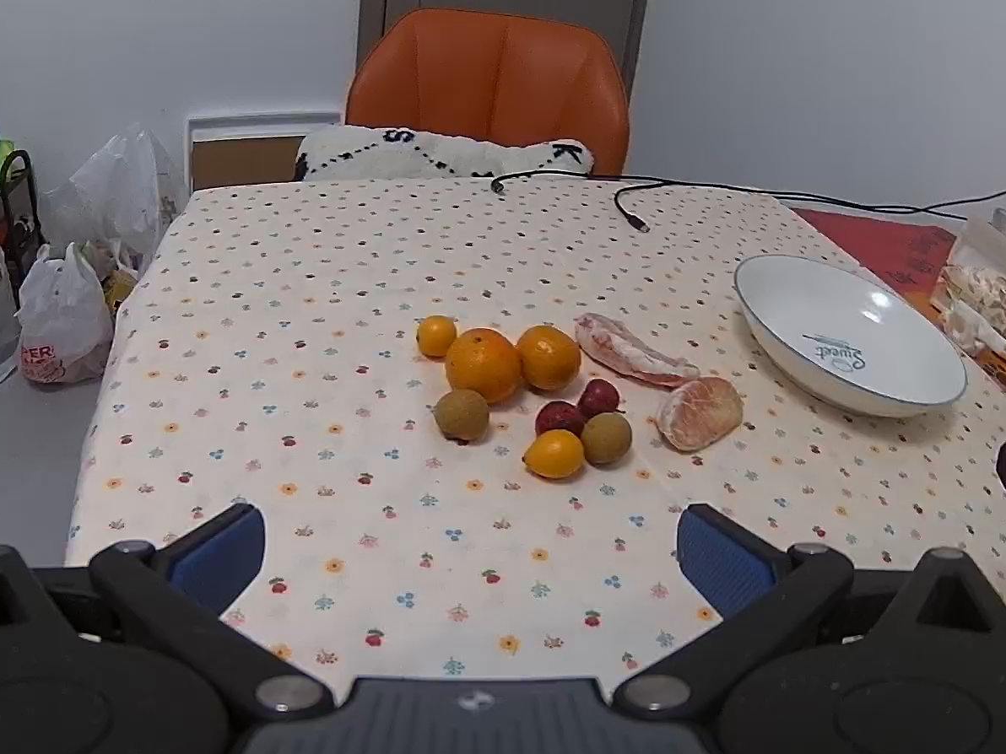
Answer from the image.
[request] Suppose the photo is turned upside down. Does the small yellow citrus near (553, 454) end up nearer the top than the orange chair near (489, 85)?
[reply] Yes
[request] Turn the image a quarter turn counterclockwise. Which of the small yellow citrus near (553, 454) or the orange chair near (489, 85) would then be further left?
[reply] The orange chair
